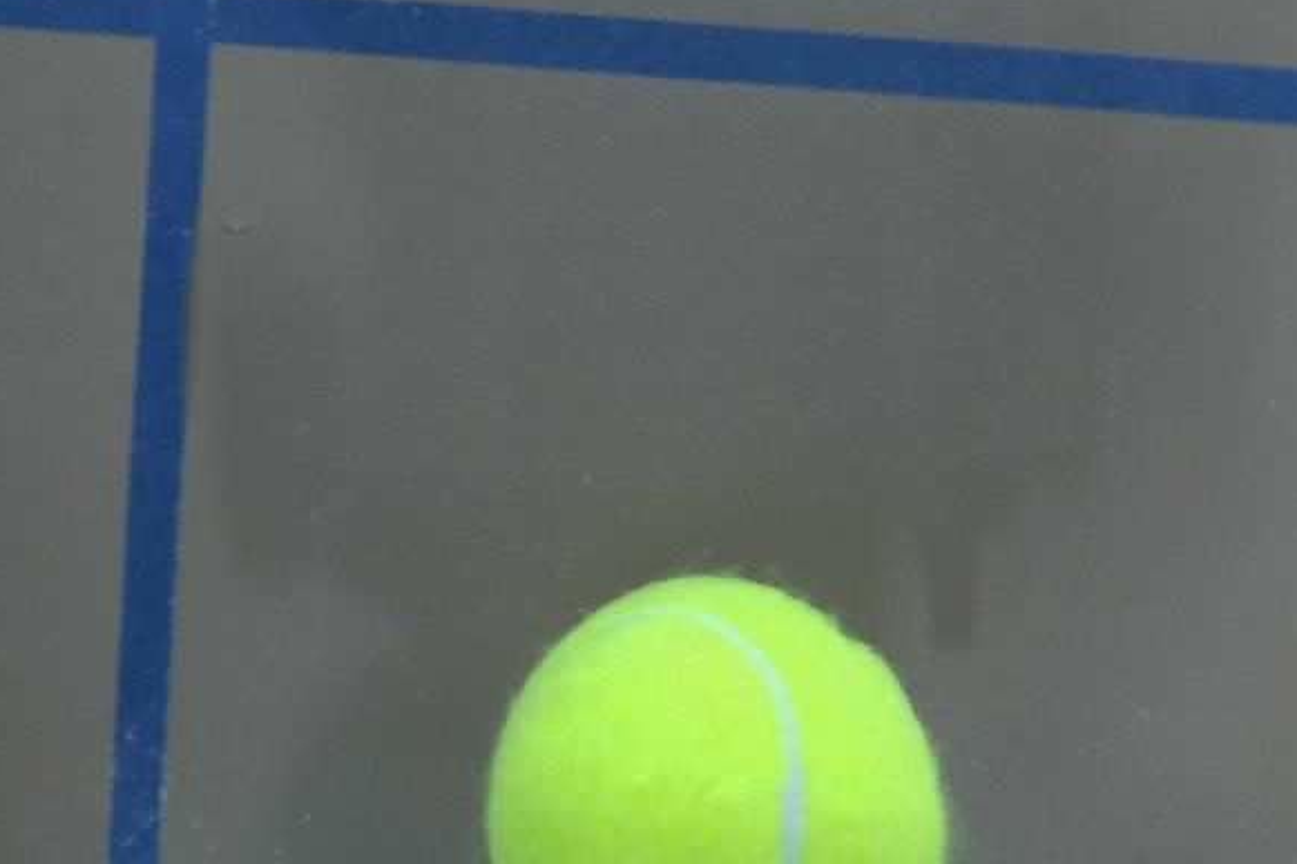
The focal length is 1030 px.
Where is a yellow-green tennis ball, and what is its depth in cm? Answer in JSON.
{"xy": [704, 724], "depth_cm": 13.6}
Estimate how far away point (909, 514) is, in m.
0.193
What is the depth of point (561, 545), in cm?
19.3
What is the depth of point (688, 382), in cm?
19.1
